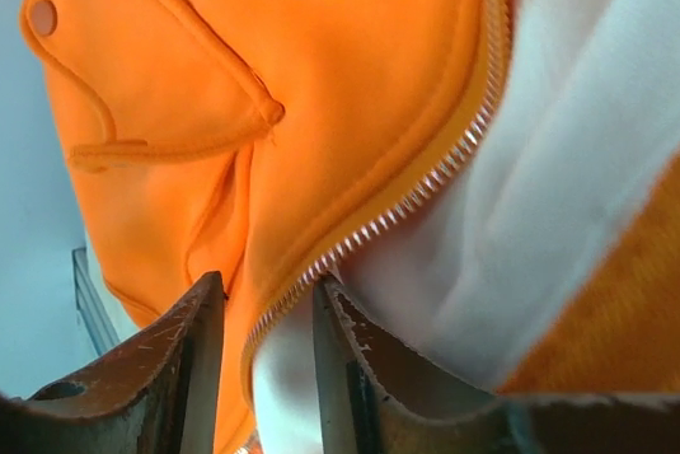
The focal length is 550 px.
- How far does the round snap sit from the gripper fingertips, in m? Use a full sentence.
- The distance from the fingertips to the round snap is 0.176 meters.
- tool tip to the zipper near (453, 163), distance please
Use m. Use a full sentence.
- The Euclidean distance from the gripper fingertips to the zipper near (453, 163) is 0.060 meters.
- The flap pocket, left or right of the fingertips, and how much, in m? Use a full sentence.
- The lateral move that lines the hand up with the flap pocket is 0.063 meters left.
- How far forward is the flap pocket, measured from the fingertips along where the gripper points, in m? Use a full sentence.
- The forward distance from the fingertips along the tool axis to the flap pocket is 0.114 meters.
